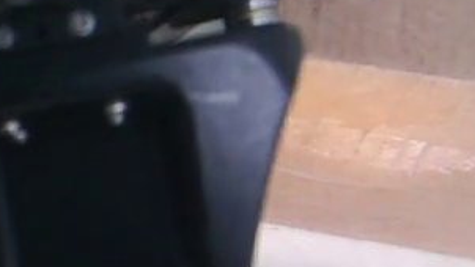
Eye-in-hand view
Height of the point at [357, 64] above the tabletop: 0.11 meters
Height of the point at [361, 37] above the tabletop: 0.11 meters
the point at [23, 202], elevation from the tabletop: 0.21 meters
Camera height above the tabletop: 0.28 meters
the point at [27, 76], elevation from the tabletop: 0.22 meters
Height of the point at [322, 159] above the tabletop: 0.06 meters
